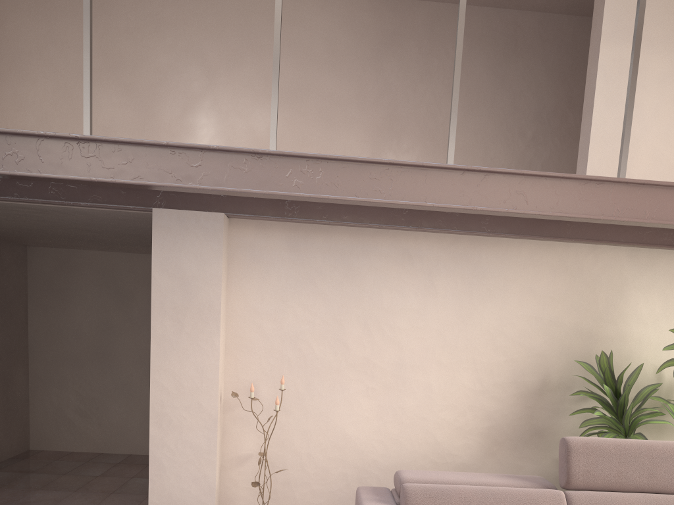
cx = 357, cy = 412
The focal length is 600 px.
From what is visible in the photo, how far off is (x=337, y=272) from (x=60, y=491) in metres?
2.89

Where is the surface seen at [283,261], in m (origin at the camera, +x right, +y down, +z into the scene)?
(-0.45, -0.91, 3.63)

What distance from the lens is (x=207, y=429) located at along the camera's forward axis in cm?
356

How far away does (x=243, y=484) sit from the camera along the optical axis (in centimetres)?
380

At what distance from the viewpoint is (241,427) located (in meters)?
3.75

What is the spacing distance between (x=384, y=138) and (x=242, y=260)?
2443 millimetres

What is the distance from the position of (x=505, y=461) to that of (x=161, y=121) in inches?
161

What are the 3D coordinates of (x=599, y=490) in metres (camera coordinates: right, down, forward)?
(1.20, 0.39, 2.96)

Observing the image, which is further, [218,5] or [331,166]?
[218,5]

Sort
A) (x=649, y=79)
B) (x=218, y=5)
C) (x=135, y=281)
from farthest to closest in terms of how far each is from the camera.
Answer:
1. (x=135, y=281)
2. (x=218, y=5)
3. (x=649, y=79)

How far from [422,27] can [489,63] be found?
2.17ft

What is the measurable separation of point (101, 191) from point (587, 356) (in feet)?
10.3

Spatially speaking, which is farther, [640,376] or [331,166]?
[640,376]

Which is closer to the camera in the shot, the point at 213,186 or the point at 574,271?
the point at 213,186

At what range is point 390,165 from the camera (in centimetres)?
290

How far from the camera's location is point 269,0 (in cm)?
508

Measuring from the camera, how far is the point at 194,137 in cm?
520

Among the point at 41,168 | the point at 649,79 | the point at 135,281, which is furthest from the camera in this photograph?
the point at 135,281

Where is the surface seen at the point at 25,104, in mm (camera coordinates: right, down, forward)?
(-2824, -2625, 5087)

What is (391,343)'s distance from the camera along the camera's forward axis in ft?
12.2

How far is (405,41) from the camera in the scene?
5.19m

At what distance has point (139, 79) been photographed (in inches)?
201

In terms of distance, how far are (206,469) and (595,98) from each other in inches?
130
